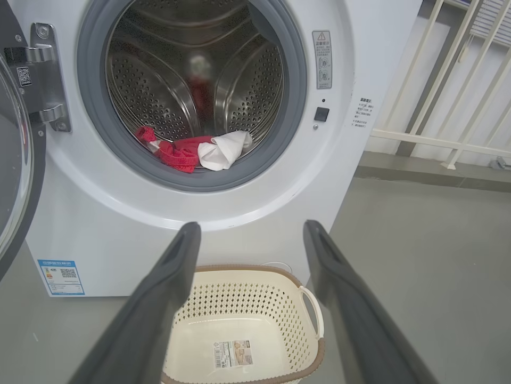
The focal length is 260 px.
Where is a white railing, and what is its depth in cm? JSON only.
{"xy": [509, 139], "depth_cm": 165.4}
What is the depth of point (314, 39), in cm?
38.3
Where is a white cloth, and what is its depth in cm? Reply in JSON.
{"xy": [219, 153], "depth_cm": 53.0}
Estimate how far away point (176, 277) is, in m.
0.082
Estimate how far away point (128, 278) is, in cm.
57.3
